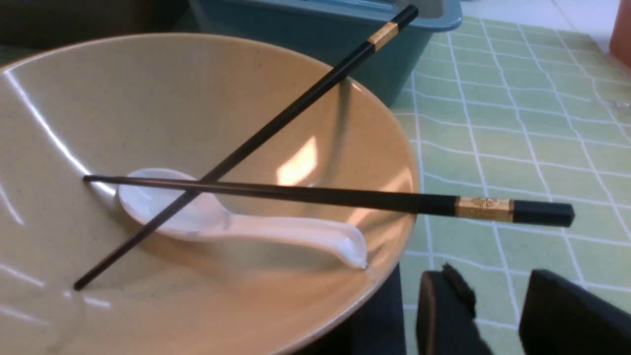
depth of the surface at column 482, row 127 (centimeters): 35.9
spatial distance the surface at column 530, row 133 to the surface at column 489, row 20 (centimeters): 22.0
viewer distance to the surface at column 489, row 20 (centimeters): 51.5
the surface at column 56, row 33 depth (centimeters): 34.9
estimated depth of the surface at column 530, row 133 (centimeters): 35.5
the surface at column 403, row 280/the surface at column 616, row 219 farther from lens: surface at column 616, row 219
